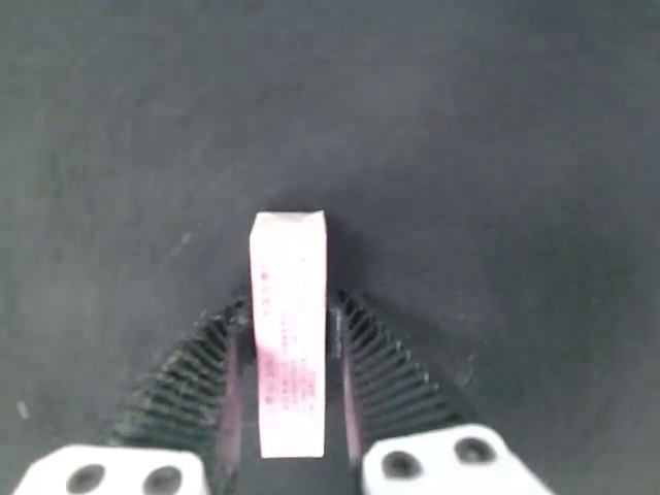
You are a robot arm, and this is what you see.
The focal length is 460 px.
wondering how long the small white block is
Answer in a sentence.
At full length, the small white block measures close to 2.6 inches.
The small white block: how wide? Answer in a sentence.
From the image, the width of the small white block is estimated at 0.7 inches.
